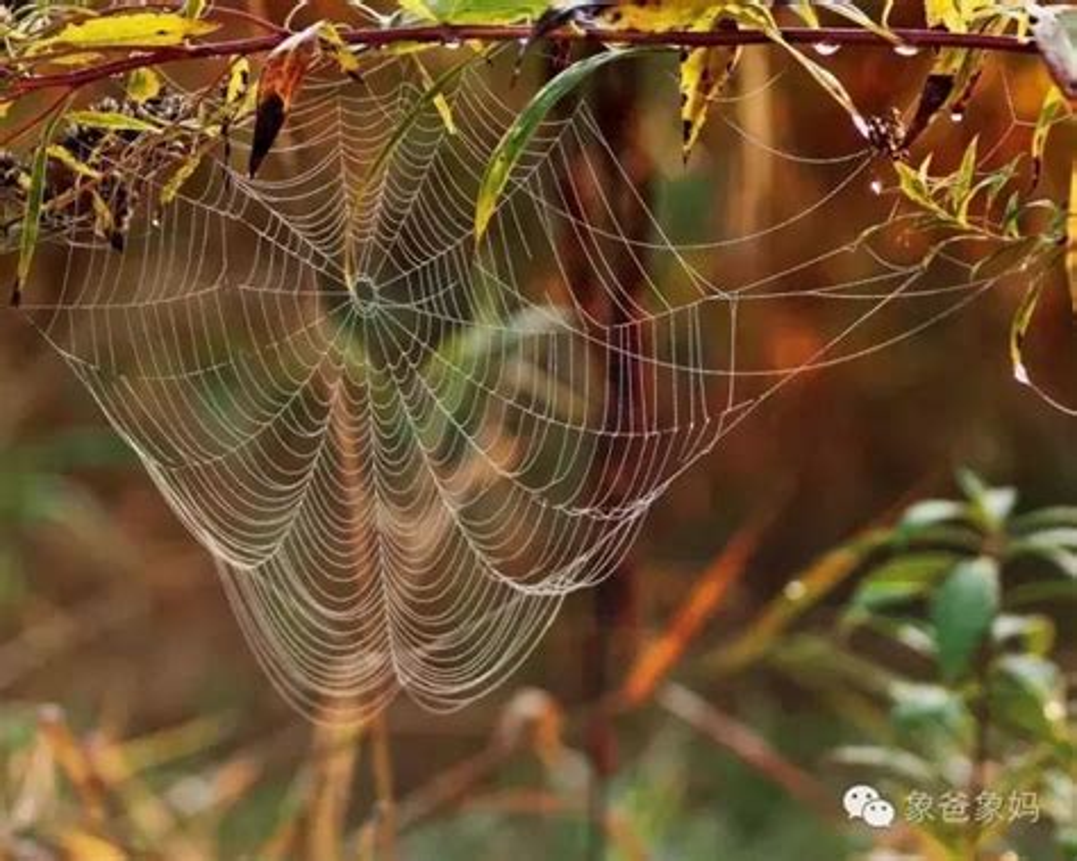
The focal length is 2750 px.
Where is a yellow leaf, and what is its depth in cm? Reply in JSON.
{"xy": [126, 32], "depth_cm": 111.6}
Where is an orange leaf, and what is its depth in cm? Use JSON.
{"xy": [280, 89], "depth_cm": 107.7}
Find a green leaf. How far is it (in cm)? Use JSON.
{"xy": [35, 205], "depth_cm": 116.4}
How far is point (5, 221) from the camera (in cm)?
126.4
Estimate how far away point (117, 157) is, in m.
1.249
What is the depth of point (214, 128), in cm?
119.3
